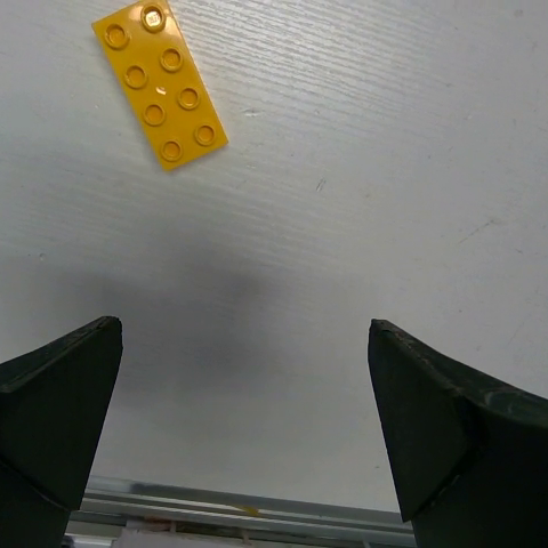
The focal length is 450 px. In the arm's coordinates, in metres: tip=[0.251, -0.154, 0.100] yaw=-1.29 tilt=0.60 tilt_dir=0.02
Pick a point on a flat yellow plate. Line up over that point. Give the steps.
Flat yellow plate: pixel (159, 86)
Going straight down, the gripper lands at: (220, 258)
Gap right in the picture: about -0.025 m
Gap up in the picture: about 0.081 m
Picture right, in the arm's axes = (cos(yaw), sin(yaw)) = (cos(-1.29), sin(-1.29)) = (0.277, -0.961)
Picture up, in the arm's axes = (-sin(yaw), cos(yaw)) = (0.961, 0.277)
Move = gap right * picture right + gap up * picture up = -0.025 * (0.277, -0.961) + 0.081 * (0.961, 0.277) = (0.071, 0.046) m
Goal = tip + move = (0.251, -0.154) + (0.071, 0.046) = (0.322, -0.108) m
Length of the move = sqrt(0.071^2 + 0.046^2) = 0.085 m
Lined up before moving (within 0.02 m)? 0.085 >= 0.02, so no
